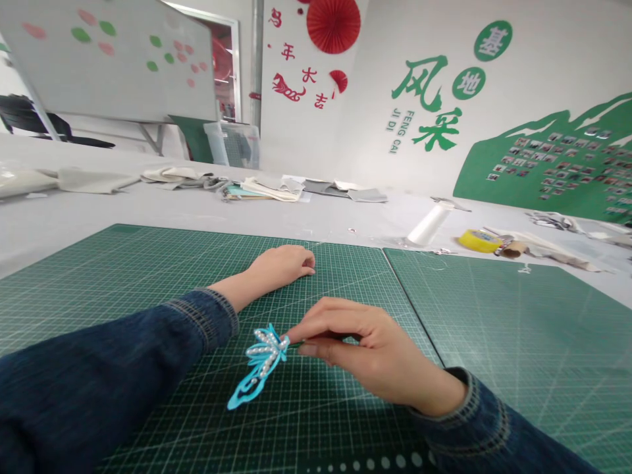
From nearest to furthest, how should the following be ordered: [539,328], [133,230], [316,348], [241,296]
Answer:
1. [316,348]
2. [241,296]
3. [539,328]
4. [133,230]

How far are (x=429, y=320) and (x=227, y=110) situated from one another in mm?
3674

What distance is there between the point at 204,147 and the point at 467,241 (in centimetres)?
249.8

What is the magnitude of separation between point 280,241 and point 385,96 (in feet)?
9.483

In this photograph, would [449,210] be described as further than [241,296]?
Yes

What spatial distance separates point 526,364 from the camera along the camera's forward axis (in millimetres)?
281

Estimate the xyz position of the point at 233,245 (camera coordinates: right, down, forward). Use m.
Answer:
(-0.178, 0.026, 0.464)

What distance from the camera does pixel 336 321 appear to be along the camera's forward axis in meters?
0.167

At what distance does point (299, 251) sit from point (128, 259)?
0.307 metres

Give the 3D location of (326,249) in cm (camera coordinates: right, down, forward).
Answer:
(2.9, 4.0, 49.4)

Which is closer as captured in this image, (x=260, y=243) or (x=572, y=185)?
(x=260, y=243)

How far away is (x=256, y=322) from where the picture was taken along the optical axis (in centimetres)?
29.5

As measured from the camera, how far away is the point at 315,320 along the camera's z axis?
6.71 inches

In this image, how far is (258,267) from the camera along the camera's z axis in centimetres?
30.3

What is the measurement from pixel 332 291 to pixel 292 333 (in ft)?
0.672

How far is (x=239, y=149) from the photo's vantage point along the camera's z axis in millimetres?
2317

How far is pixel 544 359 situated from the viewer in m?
0.291

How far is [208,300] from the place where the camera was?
0.236m

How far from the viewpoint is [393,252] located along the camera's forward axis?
20.75 inches

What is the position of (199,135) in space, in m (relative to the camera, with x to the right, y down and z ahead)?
(-1.086, -1.255, 2.016)

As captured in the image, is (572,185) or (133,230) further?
(572,185)

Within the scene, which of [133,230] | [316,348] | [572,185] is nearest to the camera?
[316,348]

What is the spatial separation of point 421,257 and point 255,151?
9.396 ft
